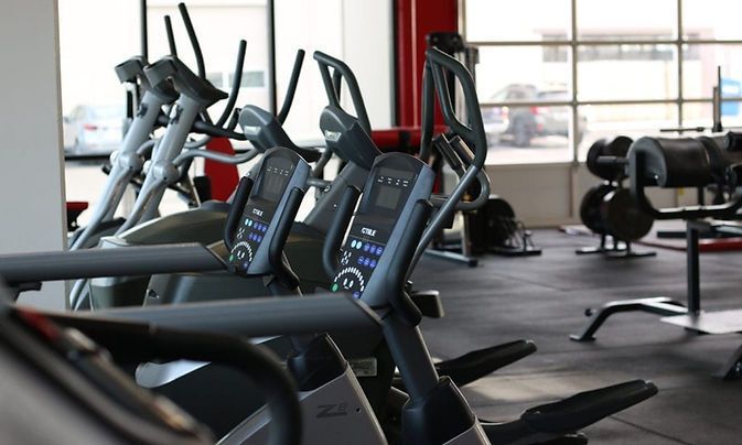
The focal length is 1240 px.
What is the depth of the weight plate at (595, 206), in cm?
903.1
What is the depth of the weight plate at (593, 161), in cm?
809.4
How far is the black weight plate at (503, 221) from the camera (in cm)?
990.2
